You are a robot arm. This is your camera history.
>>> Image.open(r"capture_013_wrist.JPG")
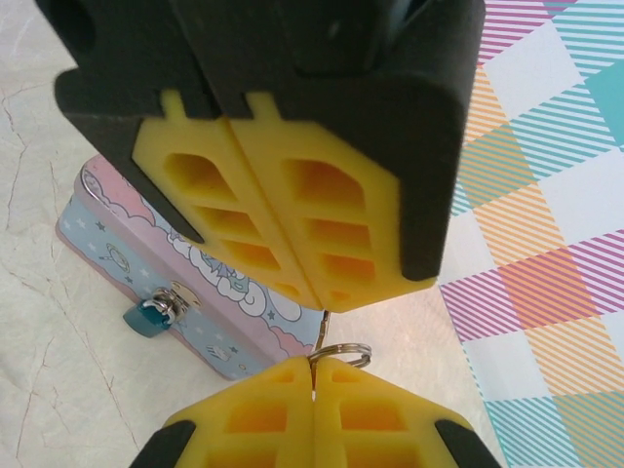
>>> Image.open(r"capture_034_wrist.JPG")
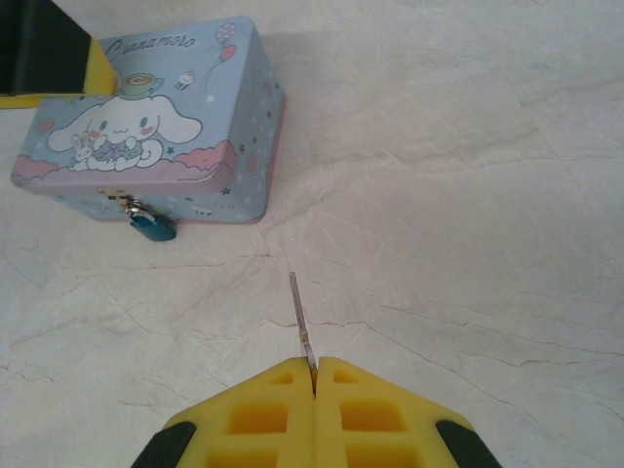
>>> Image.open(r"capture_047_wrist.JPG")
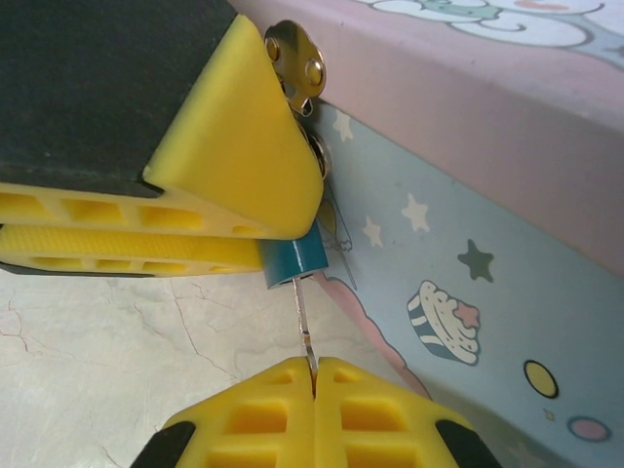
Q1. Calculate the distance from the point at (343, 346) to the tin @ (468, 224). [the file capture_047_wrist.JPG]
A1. The tin @ (468, 224) lies at a distance from the point at (343, 346) of about 11 cm.

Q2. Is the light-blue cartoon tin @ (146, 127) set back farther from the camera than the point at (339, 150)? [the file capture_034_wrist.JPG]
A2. no

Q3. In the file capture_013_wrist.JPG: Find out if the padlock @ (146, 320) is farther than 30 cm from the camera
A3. no

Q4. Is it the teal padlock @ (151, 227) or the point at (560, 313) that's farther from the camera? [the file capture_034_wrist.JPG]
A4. Of the teal padlock @ (151, 227) and the point at (560, 313), the one sitting further away is the teal padlock @ (151, 227).

